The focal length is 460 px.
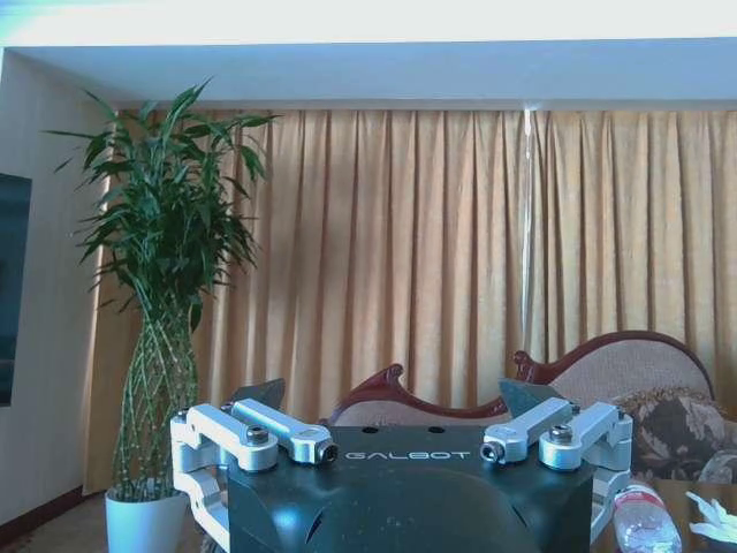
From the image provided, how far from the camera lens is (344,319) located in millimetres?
2639

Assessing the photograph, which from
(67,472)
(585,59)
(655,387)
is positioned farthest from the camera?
(67,472)

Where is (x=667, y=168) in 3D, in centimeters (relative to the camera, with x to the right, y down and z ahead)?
(171.9, -66.2, 260.0)

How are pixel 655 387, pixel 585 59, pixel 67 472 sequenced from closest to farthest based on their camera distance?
pixel 655 387 < pixel 585 59 < pixel 67 472

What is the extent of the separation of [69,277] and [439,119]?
228.6cm

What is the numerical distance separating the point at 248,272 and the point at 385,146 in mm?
1106

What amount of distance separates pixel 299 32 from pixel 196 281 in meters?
1.168

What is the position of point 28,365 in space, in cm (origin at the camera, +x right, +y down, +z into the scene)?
(-169.7, 41.0, 223.0)

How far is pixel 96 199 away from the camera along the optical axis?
102.48 inches

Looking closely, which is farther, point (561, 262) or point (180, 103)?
point (561, 262)

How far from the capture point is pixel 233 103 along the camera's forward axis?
2.645m

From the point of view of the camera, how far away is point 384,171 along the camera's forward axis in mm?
2692

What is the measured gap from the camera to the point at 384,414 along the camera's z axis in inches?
76.12

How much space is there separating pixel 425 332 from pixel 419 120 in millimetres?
1260

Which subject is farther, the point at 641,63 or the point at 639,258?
the point at 639,258

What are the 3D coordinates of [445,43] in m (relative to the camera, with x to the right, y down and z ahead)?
(0.317, -1.017, 1.909)

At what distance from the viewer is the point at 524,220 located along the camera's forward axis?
2.594 meters

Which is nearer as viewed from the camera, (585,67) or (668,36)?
(668,36)

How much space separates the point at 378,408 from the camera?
196.3cm

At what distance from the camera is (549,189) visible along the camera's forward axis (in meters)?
2.628

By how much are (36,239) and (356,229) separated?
165.4 centimetres

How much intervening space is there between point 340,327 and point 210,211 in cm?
106.3

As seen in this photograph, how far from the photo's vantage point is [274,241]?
2.694 meters
